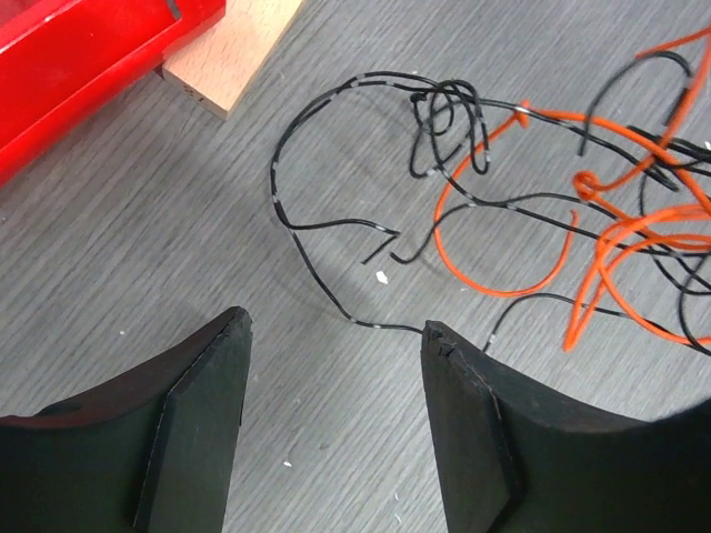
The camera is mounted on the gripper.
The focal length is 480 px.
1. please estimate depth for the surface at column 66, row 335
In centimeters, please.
About 15.6 cm.
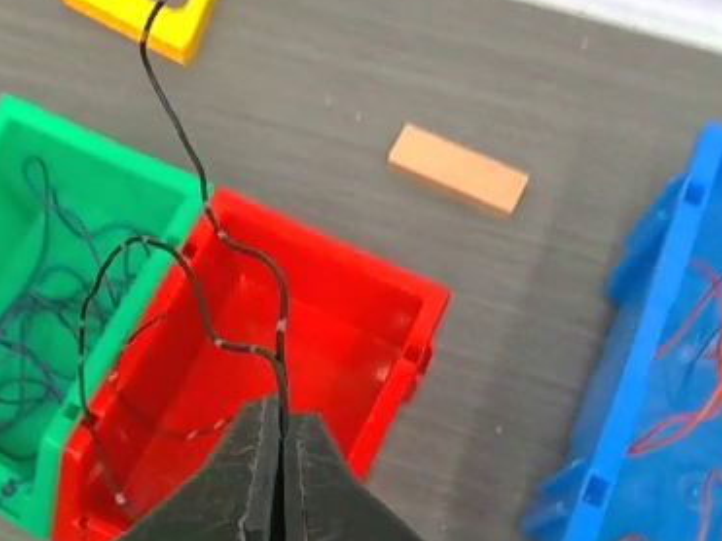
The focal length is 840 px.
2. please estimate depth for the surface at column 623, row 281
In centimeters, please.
About 43.9 cm.
